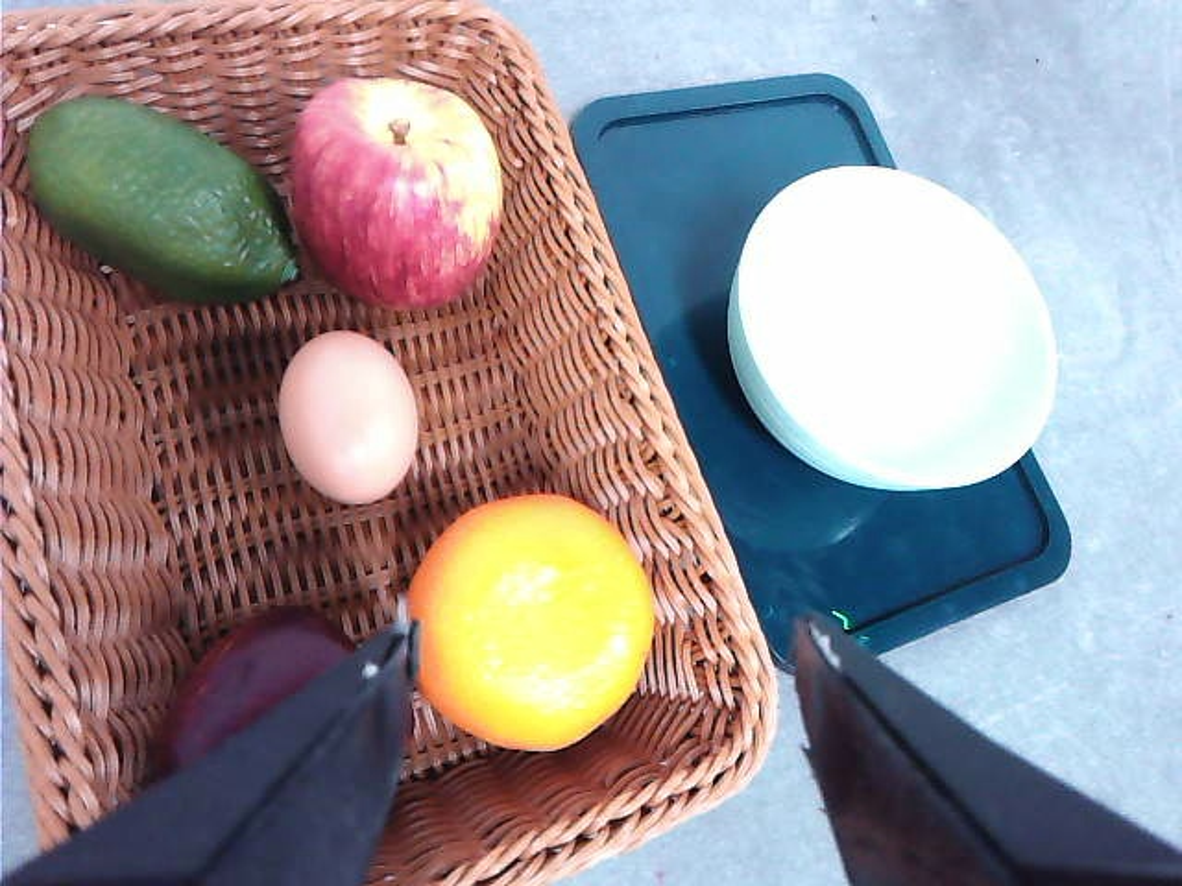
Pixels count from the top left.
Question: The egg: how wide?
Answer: 4.2 centimeters.

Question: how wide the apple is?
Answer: 6.7 centimeters.

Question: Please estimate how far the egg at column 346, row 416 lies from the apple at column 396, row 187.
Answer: 7.4 centimeters.

